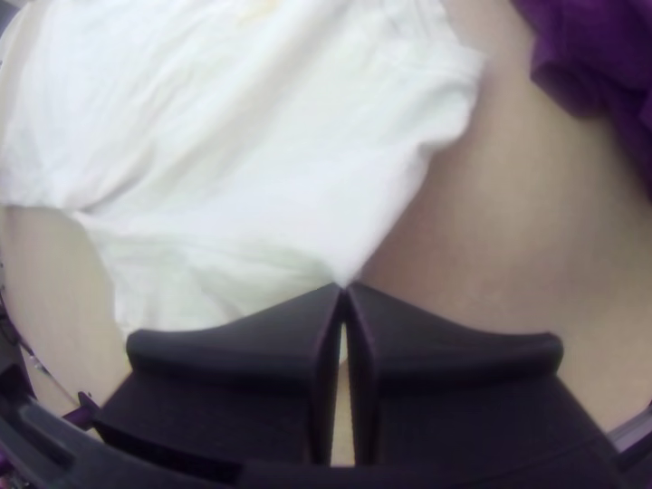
At what distance from the camera does the t-shirt at 254,172 appear? Reply in plain English. -> It's 174 millimeters away.
Please compute the straight-line distance between point 97,83 and the t-shirt at 254,172. Reply in plain English. -> I'd say 209 millimeters.
Let me check the distance from point 331,150 to point 249,189. Reply in plain English. -> roughly 53 millimeters
Point 123,281 or point 331,150: which one is farther away from the camera? Reply in plain English. -> Point 123,281, by depth.
checking depth order, point 489,199 or point 199,174 nearer the camera? Reply in plain English. -> Point 489,199 is nearer the lens.
Could you check which is nearer to the camera, point 97,83 or point 270,67? Reply in plain English. -> Should be point 270,67.
How far away from the viewer does point 249,189 sit? Reply in plain English. -> Point 249,189 sits about 176 millimeters away.
